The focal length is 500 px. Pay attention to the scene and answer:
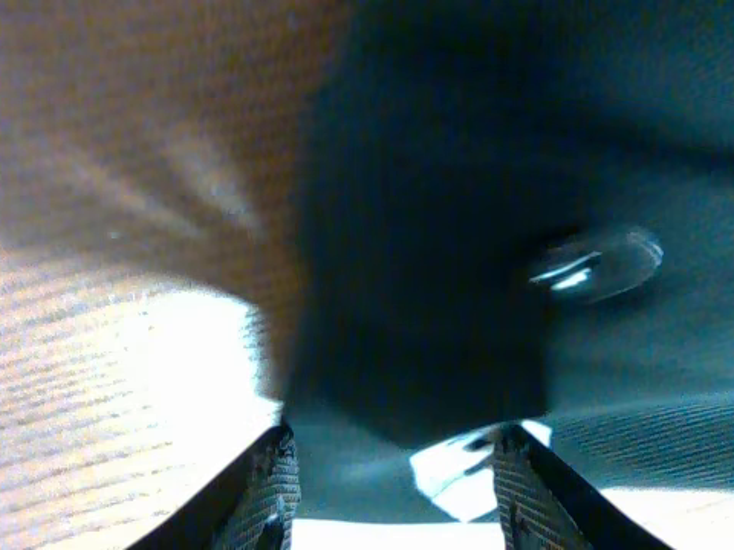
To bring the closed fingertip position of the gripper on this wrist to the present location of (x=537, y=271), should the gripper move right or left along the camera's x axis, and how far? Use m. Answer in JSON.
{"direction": "right", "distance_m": 0.040}

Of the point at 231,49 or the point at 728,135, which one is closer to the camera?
the point at 231,49

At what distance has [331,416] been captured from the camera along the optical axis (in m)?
0.139

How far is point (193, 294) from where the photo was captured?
11.8 centimetres

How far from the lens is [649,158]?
0.120 m

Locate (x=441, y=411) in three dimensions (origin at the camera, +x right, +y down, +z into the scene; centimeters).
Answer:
(2.2, 4.0, 14.4)

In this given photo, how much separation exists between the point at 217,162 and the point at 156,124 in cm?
1.3

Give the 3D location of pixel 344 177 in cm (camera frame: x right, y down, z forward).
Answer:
(-0.5, -2.2, 11.2)

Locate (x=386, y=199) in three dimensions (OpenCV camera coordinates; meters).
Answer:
(0.005, -0.018, 0.116)

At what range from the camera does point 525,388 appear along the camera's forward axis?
146 millimetres

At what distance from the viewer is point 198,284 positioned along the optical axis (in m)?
0.117

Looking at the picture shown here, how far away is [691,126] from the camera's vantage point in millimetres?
118

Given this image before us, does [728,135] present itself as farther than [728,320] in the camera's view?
No

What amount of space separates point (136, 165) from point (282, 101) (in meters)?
0.032

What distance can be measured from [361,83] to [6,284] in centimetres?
8.6

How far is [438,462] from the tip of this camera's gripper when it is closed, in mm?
65

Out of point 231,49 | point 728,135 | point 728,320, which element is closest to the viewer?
point 231,49

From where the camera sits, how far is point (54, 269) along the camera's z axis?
4.31 inches

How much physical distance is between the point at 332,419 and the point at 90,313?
0.066 meters

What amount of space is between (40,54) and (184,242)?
0.140 feet

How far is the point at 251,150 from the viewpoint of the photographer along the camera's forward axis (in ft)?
0.351

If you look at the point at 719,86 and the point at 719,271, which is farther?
the point at 719,271

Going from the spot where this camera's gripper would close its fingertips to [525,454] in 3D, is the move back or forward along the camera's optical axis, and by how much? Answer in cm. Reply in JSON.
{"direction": "back", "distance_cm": 1.8}

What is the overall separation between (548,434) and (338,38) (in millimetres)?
130

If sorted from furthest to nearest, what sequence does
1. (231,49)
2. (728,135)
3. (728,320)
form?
(728,320)
(728,135)
(231,49)

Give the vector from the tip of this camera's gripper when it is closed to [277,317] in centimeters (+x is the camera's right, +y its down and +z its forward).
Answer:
(-2.7, -2.3, 2.9)

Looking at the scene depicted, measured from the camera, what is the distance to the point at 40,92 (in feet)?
0.314
